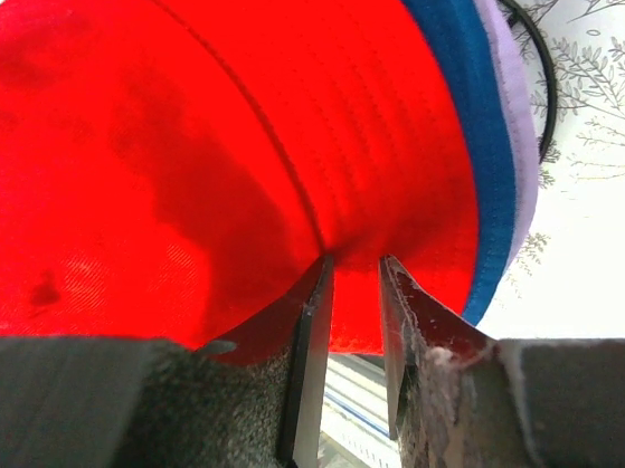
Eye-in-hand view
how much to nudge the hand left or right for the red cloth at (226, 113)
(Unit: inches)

left 1.4 inches

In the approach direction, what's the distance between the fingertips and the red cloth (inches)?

0.6 inches

